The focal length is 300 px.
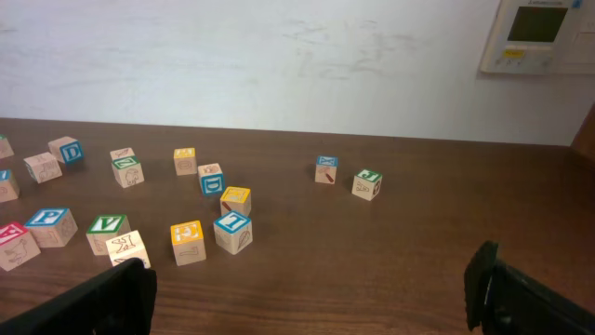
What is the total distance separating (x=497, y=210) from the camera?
42.4 cm

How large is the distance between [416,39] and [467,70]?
0.400 feet

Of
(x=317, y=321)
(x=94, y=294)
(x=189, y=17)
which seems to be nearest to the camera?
(x=94, y=294)

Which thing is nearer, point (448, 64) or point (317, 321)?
point (317, 321)

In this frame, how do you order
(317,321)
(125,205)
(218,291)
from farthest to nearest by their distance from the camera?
1. (125,205)
2. (218,291)
3. (317,321)

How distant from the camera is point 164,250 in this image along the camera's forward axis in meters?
0.329

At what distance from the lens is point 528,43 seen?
549 mm

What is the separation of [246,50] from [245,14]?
62 mm

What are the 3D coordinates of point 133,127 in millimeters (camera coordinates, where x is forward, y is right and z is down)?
(625, -336, -82)

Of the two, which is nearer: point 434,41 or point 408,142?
point 434,41

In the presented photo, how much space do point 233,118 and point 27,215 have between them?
369 millimetres

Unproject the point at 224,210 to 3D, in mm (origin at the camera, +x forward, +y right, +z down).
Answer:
(370, -86, 54)

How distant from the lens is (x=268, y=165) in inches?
20.09

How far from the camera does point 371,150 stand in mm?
581

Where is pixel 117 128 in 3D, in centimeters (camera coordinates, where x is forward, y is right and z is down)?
(61.6, -36.5, -7.7)

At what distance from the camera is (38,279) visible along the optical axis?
0.956 ft

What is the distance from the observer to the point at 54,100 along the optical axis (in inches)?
24.43

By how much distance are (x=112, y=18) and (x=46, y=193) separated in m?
0.333

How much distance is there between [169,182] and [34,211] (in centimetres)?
16.2

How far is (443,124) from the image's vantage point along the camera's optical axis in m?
0.630

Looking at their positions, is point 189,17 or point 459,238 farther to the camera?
point 189,17

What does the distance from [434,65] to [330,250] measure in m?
0.434

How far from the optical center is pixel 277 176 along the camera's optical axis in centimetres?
47.8
